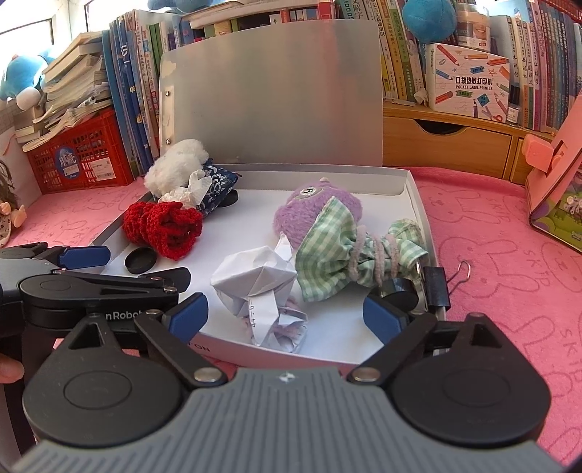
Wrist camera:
1. In terms of depth, which comes first from the camera: pixel column 319, row 309 or pixel column 448, row 257?
pixel column 319, row 309
2. What's the distance to pixel column 186, row 447 from the camera position (centimetres)?
about 3.3 centimeters
3. Which sits further from the lens, pixel column 220, row 52 or pixel column 419, row 204?
pixel column 220, row 52
4. So how far away from us is pixel column 343, row 74 in this picture (centimetres)?
about 27.7 centimeters
5. In this picture, how far from the camera is pixel column 374, row 94 (centimetres)?
about 27.5 centimeters
